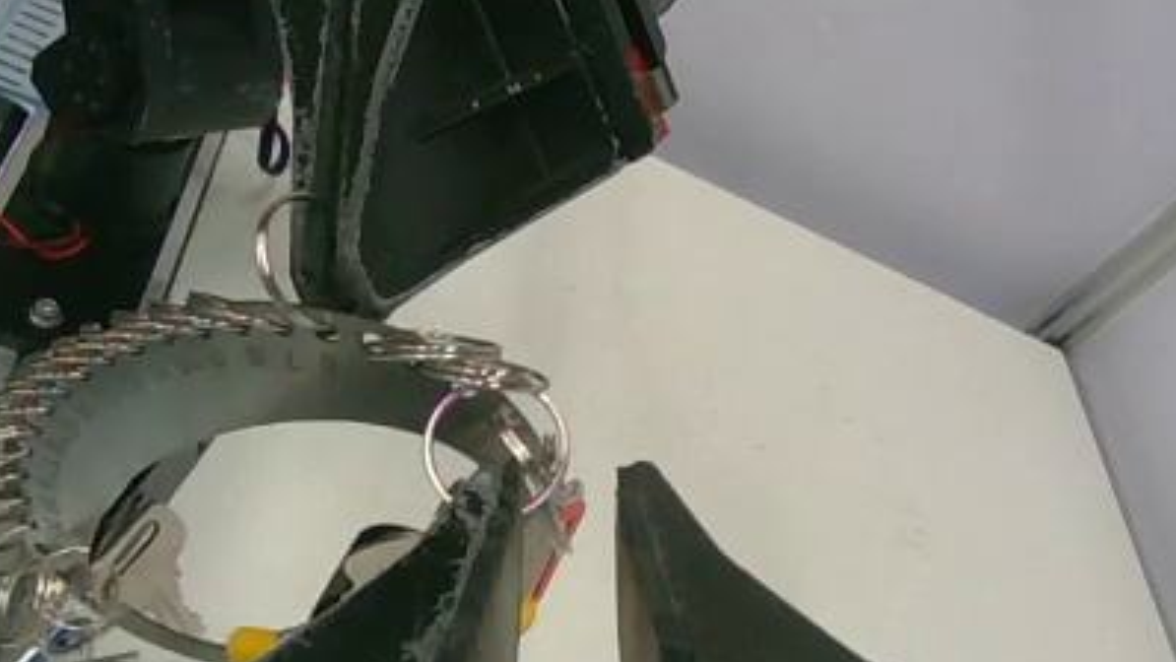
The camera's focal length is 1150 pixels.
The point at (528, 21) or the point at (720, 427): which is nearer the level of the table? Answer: point at (720, 427)
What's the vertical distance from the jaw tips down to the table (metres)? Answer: 0.324
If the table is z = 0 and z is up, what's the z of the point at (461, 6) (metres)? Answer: 0.314
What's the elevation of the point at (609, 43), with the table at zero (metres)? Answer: 0.322
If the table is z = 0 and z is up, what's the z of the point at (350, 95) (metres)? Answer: 0.312
